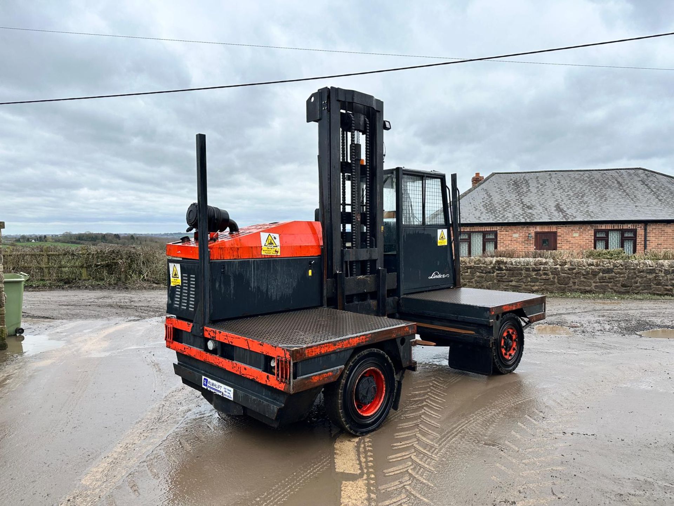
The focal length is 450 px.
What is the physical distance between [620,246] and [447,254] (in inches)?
736

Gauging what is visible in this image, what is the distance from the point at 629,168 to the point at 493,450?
2868 cm

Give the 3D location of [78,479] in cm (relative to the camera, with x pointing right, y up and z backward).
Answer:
(-202, -176, -351)

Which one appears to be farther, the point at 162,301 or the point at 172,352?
the point at 162,301

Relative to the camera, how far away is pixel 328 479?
3.47 m

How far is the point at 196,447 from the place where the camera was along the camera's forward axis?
4.04m

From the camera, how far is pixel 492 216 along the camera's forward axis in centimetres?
2317

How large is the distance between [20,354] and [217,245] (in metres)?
5.47

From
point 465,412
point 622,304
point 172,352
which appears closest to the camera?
point 465,412

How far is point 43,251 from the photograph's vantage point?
17.4m

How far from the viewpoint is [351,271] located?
226 inches

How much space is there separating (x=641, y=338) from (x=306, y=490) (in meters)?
7.99

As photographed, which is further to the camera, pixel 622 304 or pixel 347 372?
pixel 622 304

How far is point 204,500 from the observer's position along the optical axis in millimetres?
3199

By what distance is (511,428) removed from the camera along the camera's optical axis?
4418mm

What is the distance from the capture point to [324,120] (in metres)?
5.36

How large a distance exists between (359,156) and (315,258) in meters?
1.51

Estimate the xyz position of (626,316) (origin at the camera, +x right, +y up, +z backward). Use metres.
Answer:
(7.04, -1.53, -10.95)

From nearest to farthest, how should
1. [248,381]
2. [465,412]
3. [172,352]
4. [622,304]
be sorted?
[248,381], [465,412], [172,352], [622,304]

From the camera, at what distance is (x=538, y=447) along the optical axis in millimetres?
4020

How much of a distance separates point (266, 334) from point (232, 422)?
52.1 inches

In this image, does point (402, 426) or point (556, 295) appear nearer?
point (402, 426)

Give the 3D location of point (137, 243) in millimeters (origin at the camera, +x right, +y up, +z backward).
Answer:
(-8205, 382, -18500)
